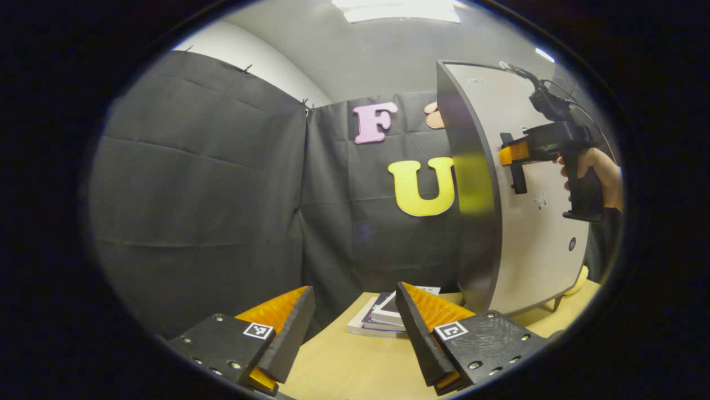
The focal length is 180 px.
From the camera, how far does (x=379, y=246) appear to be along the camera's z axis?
82.7 centimetres

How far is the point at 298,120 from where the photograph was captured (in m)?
1.051

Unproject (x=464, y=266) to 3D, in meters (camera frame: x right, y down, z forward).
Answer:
(0.380, 0.259, 0.498)

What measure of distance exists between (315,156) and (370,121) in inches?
16.58

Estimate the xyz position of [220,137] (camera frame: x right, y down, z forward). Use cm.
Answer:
(-60.1, -32.1, 59.1)

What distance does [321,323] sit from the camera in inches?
34.13

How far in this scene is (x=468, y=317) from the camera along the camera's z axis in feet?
0.216

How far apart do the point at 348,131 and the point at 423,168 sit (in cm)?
52.0

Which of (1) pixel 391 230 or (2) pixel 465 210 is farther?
(1) pixel 391 230

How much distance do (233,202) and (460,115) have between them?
2.937 ft

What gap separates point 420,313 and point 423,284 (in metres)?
0.799

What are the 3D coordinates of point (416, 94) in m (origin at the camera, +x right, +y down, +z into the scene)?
(0.427, -0.831, 0.986)

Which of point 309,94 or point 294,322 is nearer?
point 294,322

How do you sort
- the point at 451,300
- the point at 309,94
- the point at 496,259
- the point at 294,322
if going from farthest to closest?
the point at 309,94 → the point at 451,300 → the point at 496,259 → the point at 294,322

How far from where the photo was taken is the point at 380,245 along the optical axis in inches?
32.56

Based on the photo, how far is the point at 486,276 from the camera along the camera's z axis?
11.51 inches

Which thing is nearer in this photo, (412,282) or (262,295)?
(262,295)

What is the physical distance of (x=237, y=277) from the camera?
568 millimetres

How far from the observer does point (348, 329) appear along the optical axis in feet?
1.474

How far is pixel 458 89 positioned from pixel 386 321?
0.775m

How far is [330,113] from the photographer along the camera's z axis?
3.608ft

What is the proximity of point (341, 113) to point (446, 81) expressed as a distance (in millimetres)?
816

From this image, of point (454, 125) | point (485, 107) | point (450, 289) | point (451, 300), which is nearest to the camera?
point (485, 107)
